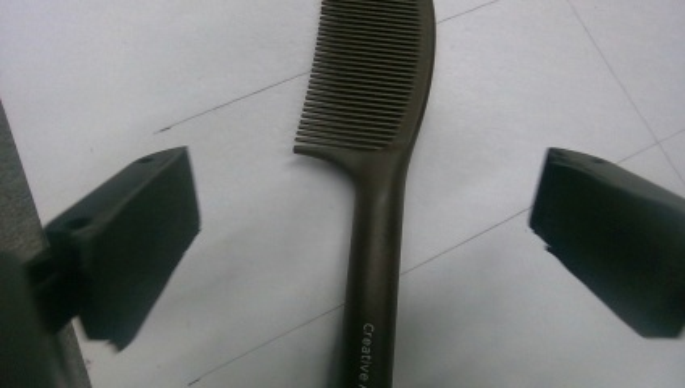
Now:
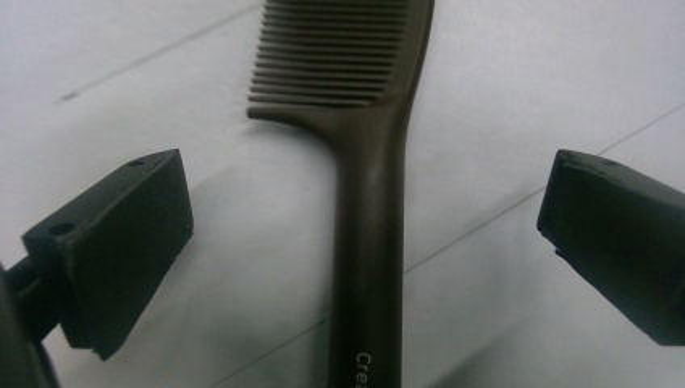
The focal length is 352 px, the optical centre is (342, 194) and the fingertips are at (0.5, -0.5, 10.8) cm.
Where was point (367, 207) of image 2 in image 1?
[376, 222]
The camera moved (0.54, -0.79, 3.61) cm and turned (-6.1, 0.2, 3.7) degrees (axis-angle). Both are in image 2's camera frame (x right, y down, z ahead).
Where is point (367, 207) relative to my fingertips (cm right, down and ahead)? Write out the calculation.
Same point in image 1: (376, 222)
Lens distortion: small
With the camera's turn undone = (376, 222) rotated by (6.1, -0.2, -3.7) degrees = (375, 182)
Shift in y = 182 − 207 = -25 px
Pixels from centre = 182 − 194 = -12 px
Depth = (focal length × move down − pixels from centre × move ahead) / shift = (352 × (-0.79) − (-12) × 3.61) / (-25) = (-278.08 − (-43.32)) / (-25) = -234.76 / (-25) = 9.4 cm
Right of the camera = (x − centre x) × depth / focal length = (367 − 342) × 9.4 / 352 = 0.7 cm
Down from the camera = (y − centre y) × depth / focal length = (207 − 194) × 9.4 / 352 = 0.3 cm
From the fingertips = (right, down, depth) − fingertips = (0.7, 0.3, 9.4) − (0.5, -0.5, 10.8) = (0.2, 0.8, -1.4) cm
Between the fingers? yes
